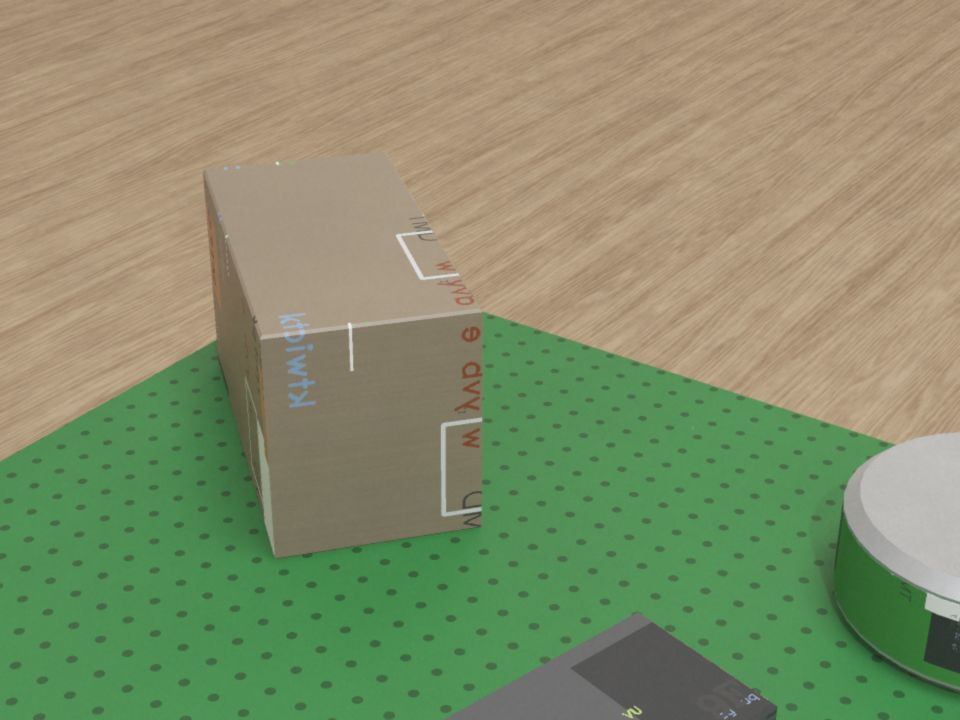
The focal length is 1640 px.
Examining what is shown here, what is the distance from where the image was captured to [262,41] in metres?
2.908

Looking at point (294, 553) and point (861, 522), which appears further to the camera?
point (294, 553)

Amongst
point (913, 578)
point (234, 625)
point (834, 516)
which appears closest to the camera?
point (913, 578)

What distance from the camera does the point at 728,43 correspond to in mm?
2911

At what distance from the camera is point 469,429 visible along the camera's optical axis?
0.476 m

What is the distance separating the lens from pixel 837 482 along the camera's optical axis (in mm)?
517

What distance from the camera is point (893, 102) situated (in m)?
2.649

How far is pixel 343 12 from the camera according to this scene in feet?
10.043

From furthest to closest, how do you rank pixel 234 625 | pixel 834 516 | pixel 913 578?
pixel 834 516
pixel 234 625
pixel 913 578

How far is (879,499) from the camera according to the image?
446 mm

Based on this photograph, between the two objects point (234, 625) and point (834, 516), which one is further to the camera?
point (834, 516)

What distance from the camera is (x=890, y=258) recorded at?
7.006 ft

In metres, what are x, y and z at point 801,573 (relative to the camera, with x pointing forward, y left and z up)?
(0.475, -0.093, -0.062)

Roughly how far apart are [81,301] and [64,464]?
1539mm

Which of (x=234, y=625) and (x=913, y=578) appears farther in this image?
(x=234, y=625)

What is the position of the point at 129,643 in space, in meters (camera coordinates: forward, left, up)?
(0.446, 0.095, -0.077)

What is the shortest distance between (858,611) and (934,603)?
0.029 meters

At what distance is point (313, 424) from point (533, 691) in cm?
12.4

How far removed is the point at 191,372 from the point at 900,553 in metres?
0.263

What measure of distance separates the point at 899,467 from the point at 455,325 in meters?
0.131

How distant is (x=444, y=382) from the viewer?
1.529 feet

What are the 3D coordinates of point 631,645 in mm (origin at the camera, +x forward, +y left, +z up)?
(382, -35, -66)

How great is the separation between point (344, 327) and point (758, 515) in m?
0.144
